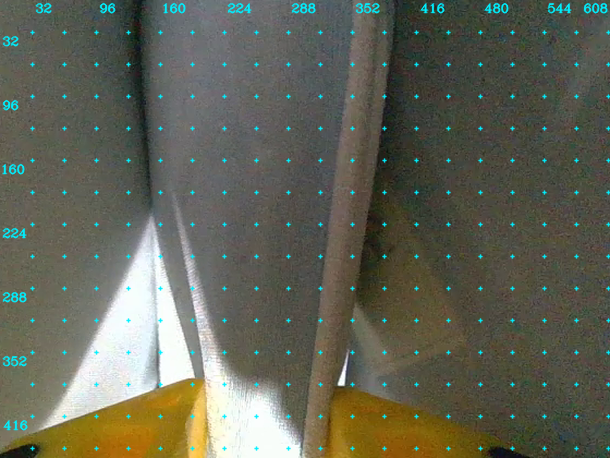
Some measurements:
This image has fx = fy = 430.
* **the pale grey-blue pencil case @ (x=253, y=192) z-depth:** 8.2 cm
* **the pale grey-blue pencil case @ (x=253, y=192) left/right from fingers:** Left: 0.3 cm
